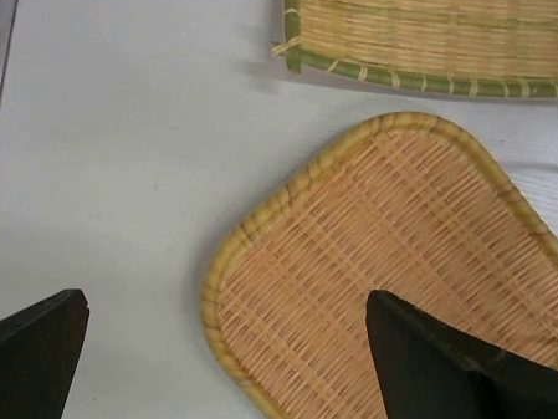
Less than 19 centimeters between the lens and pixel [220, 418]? No
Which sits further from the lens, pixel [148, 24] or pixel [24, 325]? Pixel [148, 24]
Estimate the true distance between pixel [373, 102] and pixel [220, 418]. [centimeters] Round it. 22 centimeters
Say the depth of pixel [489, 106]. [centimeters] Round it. 31 centimeters
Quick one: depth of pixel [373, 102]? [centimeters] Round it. 31 centimeters
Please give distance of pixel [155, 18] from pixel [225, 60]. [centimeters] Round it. 5 centimeters
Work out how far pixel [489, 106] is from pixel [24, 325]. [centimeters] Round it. 29 centimeters
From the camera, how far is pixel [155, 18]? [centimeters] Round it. 30 centimeters
